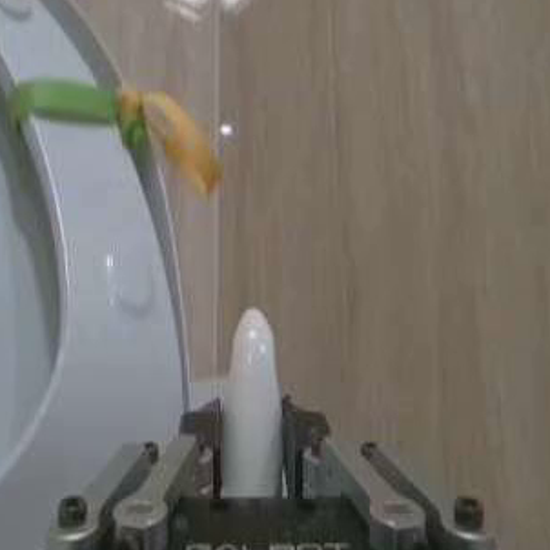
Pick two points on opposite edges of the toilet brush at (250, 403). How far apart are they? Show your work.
True size ≈ 1.9 cm
Opposite edges: (223, 403), (281, 403)
Size in the image = 281 − 223 = 58 px
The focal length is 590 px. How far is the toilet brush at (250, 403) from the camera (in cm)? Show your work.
Distance = focal length × true size / size in the image = 590 × 1.9 / 58 = 19.3 cm
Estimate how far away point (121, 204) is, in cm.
44.1
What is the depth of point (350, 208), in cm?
72.6
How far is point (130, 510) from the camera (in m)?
0.130
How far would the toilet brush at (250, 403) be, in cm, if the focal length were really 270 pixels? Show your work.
Distance = focal length × true size / size in the image = 270 × 1.9 / 58 = 8.8 cm
